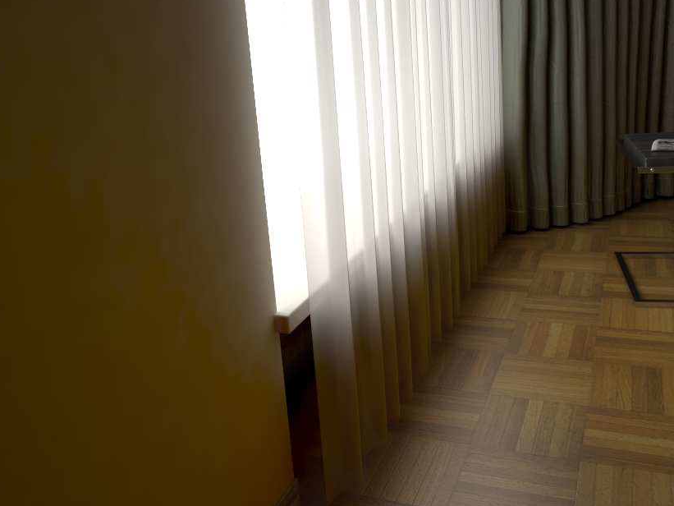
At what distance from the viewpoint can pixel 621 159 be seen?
3.53 metres

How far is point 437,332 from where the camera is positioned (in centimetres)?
228

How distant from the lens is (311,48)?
4.42 feet

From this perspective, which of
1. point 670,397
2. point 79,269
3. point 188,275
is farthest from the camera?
point 670,397

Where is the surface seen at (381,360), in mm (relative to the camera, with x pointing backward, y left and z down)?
(-1718, -104, 250)

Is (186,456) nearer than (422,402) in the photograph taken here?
Yes

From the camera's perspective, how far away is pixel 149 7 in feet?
3.38

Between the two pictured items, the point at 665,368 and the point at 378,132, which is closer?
the point at 378,132

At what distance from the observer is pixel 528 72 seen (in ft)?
10.7

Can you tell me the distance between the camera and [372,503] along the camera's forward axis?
164 cm

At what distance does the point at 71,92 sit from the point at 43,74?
49mm

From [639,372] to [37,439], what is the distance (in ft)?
5.67

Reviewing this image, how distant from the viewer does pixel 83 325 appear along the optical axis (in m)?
0.95

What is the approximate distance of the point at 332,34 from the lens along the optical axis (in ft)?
4.75

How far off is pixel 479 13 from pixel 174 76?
185 centimetres

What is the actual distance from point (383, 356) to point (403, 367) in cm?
14

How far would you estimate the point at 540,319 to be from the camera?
8.17 feet

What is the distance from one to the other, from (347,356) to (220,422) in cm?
35

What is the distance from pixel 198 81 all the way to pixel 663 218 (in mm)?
2943

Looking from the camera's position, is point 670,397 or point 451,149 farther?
point 451,149

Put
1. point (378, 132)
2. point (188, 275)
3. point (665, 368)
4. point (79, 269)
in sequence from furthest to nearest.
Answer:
1. point (665, 368)
2. point (378, 132)
3. point (188, 275)
4. point (79, 269)

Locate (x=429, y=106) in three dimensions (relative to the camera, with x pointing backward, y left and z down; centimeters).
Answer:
(-208, -27, -42)

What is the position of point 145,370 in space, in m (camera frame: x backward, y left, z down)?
(-1.08, 0.28, 0.17)
